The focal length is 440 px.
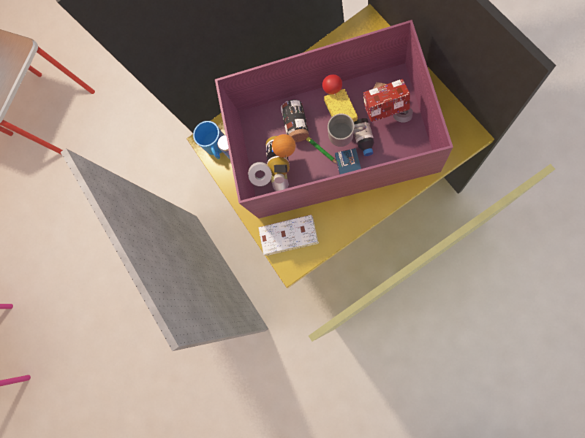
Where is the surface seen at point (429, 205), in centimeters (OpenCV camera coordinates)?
(62.5, -6.2, 199.9)

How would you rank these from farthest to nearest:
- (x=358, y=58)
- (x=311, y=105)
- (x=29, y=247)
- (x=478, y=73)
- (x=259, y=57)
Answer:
(x=29, y=247) > (x=259, y=57) > (x=311, y=105) > (x=358, y=58) > (x=478, y=73)

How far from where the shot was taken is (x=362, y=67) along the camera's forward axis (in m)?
1.431

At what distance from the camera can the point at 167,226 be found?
1641 millimetres

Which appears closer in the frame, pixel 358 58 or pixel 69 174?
pixel 358 58

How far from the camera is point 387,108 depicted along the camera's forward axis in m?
1.307

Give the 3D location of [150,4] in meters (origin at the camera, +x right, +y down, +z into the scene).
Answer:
(-0.415, -0.627, 1.280)

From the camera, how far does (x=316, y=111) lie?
1485 millimetres

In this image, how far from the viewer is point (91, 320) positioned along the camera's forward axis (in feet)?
7.174

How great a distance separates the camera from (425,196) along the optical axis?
201.0 cm

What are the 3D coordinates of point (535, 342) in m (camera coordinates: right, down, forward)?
(1.005, 0.512, 1.812)

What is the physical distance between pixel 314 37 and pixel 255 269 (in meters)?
1.077

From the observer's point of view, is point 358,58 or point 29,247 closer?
point 358,58

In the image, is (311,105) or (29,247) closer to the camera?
(311,105)

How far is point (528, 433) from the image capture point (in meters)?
1.753

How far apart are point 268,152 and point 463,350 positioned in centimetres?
121.1

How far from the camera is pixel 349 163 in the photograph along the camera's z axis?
4.575 ft

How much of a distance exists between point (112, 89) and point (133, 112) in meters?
0.206

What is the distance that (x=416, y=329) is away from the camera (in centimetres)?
190.5

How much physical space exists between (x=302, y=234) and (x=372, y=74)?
59.4cm

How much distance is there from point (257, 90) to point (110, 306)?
54.63 inches

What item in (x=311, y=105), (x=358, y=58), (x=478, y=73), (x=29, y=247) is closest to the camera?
(x=478, y=73)

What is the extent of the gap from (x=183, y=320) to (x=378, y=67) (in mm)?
1008
